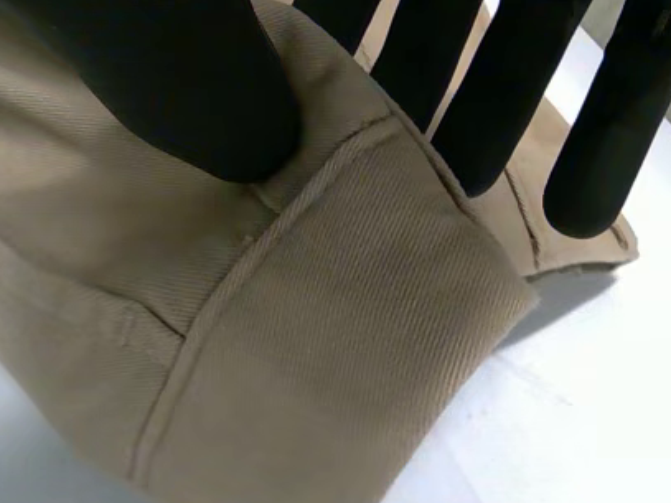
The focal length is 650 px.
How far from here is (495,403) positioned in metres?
0.225

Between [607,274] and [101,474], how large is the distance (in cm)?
27.4

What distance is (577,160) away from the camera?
0.408 feet

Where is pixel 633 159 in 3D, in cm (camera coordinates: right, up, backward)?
(5.8, 1.8, -12.1)

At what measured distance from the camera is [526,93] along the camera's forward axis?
0.434 ft

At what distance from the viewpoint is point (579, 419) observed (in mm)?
245

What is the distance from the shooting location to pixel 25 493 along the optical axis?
134 mm

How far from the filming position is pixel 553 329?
0.897ft

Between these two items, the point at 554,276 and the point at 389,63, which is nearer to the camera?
the point at 389,63

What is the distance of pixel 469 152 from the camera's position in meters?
0.136

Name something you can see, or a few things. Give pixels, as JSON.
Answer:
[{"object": "waistband", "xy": [305, 353]}]

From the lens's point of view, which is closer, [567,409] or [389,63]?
[389,63]

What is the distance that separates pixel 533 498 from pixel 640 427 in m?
0.084

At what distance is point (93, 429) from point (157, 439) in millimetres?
17

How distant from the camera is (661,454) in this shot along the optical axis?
0.853 ft

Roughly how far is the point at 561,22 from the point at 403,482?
5.05 inches

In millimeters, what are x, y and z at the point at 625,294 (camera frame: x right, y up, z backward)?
(152, -23, -332)

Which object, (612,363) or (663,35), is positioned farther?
(612,363)
